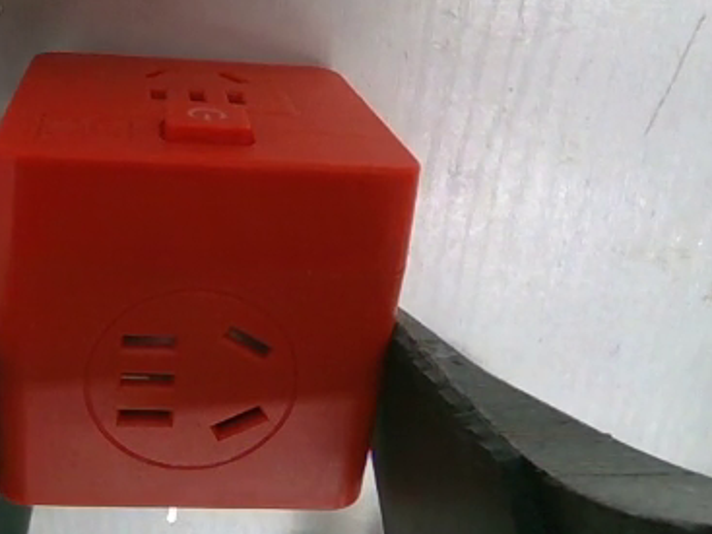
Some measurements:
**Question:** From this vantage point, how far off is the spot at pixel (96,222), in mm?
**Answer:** approximately 104 mm

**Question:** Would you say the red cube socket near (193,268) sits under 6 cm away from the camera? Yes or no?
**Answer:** no

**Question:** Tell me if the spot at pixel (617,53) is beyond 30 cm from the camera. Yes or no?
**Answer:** no

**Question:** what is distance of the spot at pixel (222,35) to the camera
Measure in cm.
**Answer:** approximately 15.7 cm

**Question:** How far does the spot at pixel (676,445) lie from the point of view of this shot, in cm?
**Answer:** approximately 21.6 cm

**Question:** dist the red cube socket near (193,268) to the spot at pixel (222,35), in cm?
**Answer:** approximately 6.4 cm

